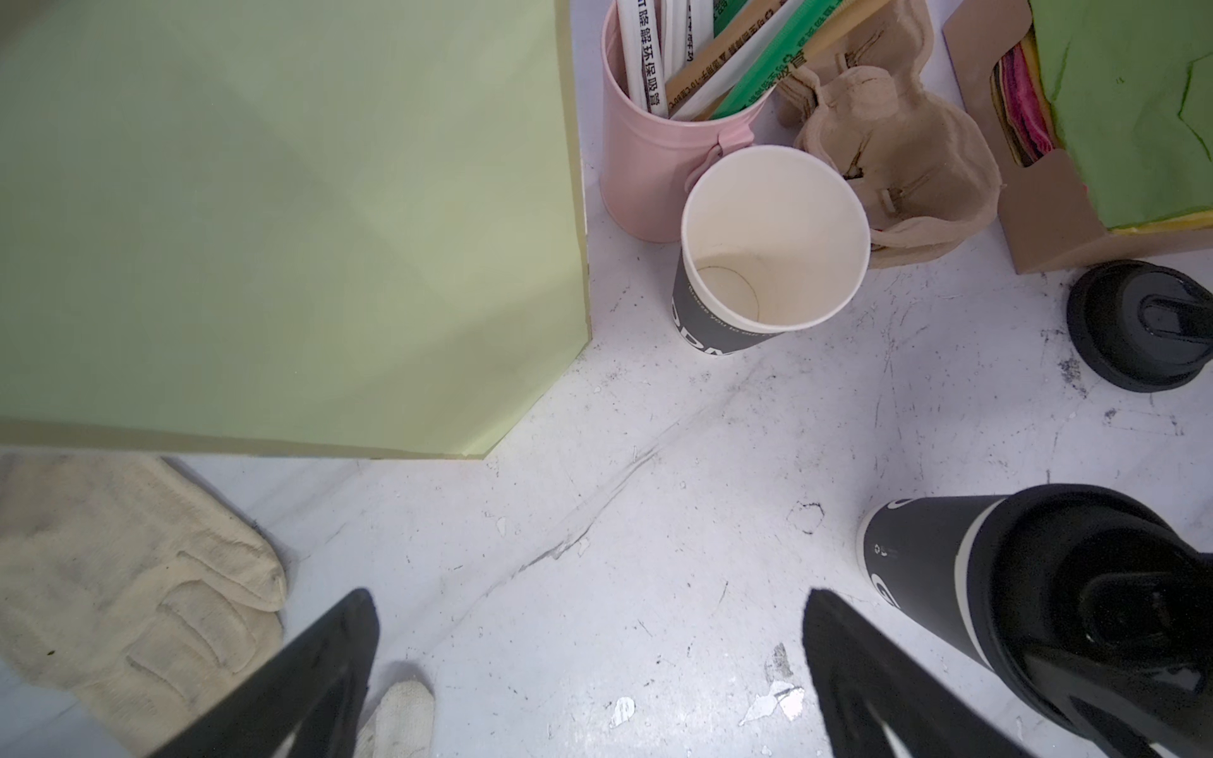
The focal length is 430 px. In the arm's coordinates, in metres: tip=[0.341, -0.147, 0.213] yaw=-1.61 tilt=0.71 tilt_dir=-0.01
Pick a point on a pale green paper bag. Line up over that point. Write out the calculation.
Pale green paper bag: pixel (263, 229)
Going straight down, the gripper lands at: (597, 532)
Gap right in the picture: about -0.052 m
Gap up in the picture: about 0.064 m
Picture right, in the arm's axes = (cos(yaw), sin(yaw)) = (cos(-1.61), sin(-1.61)) = (-0.039, -0.999)
Picture up, in the arm's axes = (-sin(yaw), cos(yaw)) = (0.999, -0.039)
Move = gap right * picture right + gap up * picture up = -0.052 * (-0.039, -0.999) + 0.064 * (0.999, -0.039) = (0.066, 0.049) m
Target = tip + move = (0.341, -0.147) + (0.066, 0.049) = (0.407, -0.098) m
Distance to move = sqrt(0.066^2 + 0.049^2) = 0.082 m
Already lined up (within 0.02 m)? 0.082 >= 0.02, so no
